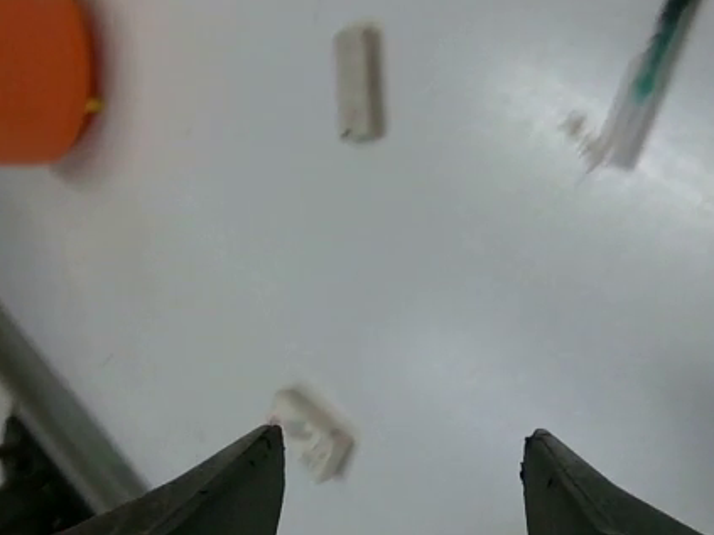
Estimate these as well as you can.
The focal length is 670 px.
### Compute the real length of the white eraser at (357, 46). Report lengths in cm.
5.6 centimeters end to end.

